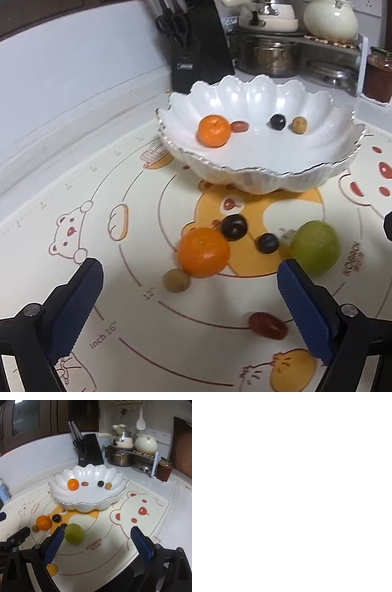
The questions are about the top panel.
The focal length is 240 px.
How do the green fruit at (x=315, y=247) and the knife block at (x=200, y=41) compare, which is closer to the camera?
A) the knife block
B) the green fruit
B
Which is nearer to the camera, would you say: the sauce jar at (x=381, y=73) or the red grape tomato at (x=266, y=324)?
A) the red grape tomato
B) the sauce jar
A
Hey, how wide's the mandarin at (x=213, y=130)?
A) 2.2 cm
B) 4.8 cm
B
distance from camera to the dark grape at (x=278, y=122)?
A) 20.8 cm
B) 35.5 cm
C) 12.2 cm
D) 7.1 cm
B
